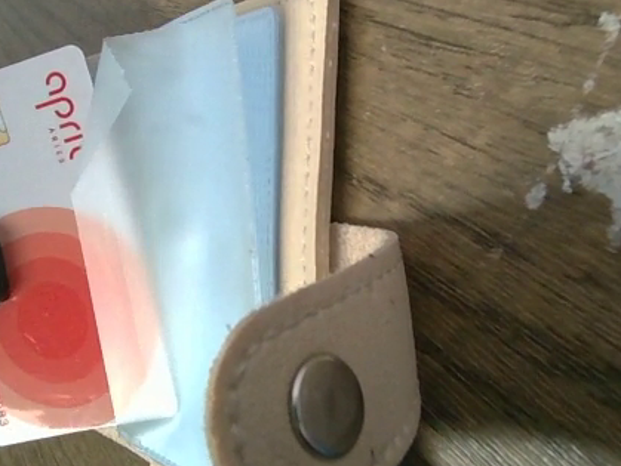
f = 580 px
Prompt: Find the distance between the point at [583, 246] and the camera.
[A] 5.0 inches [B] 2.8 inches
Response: B

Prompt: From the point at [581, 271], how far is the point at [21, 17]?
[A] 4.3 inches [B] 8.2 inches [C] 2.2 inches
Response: B

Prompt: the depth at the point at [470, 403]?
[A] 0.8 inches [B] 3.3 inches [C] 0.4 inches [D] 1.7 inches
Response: B

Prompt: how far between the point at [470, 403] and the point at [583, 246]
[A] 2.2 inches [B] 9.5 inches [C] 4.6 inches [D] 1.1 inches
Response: D

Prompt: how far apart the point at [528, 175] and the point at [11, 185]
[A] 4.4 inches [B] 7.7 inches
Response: A

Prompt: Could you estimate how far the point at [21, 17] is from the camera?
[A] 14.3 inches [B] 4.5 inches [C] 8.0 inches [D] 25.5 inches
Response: C

